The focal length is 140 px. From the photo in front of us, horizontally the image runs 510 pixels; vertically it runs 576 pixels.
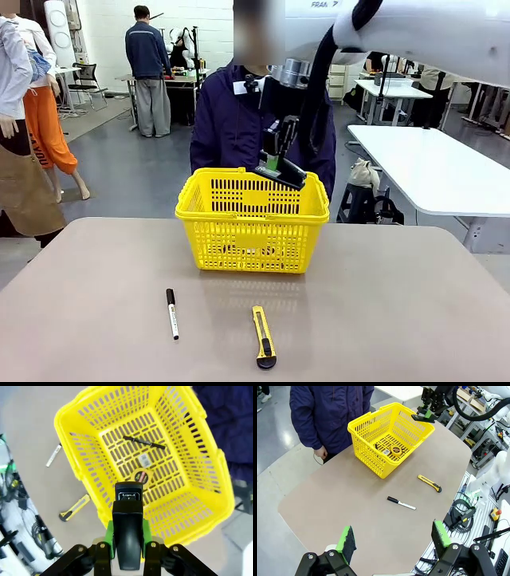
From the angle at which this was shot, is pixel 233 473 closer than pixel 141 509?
No

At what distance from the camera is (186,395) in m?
0.215

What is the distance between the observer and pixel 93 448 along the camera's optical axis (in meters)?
0.342

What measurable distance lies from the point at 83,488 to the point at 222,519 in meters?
0.400

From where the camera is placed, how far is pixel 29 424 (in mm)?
415

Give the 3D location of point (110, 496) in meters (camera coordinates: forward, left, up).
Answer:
(0.316, 0.035, -0.024)

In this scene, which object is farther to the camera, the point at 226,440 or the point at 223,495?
the point at 226,440

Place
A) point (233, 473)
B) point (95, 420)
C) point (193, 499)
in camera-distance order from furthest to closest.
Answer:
point (233, 473) > point (193, 499) > point (95, 420)

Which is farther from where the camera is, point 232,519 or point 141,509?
point 232,519

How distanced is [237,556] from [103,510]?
7.788 feet

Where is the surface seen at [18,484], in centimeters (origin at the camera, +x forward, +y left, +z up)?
(59.8, 56.1, 0.4)

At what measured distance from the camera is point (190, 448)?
1.029 ft

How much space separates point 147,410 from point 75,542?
0.515 m

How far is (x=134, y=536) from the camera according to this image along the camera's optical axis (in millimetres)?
119

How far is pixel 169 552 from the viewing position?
91 mm

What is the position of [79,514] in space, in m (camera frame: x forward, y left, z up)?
(0.467, 0.163, -0.101)

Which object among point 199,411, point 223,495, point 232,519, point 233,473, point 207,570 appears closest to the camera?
point 207,570

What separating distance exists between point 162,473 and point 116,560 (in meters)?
0.357

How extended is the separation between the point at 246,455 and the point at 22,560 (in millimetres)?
1319

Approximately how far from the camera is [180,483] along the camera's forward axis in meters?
0.423

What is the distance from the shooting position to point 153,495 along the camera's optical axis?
0.435 m

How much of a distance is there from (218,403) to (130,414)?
0.938 feet

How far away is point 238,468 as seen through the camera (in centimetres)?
41.9
